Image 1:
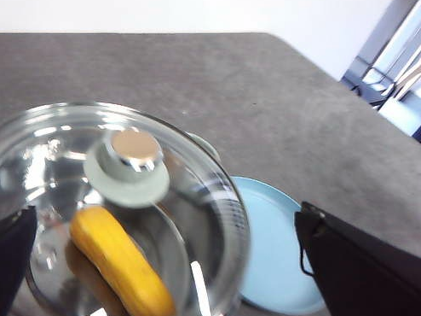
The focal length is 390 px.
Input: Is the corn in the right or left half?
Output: Left.
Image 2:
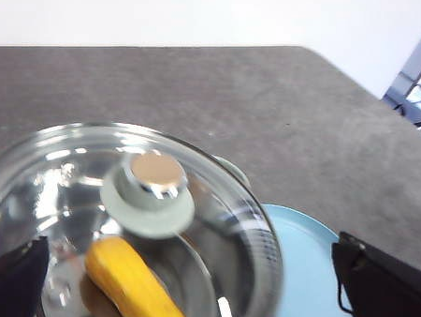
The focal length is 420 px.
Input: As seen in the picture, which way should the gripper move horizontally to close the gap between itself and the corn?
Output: Left.
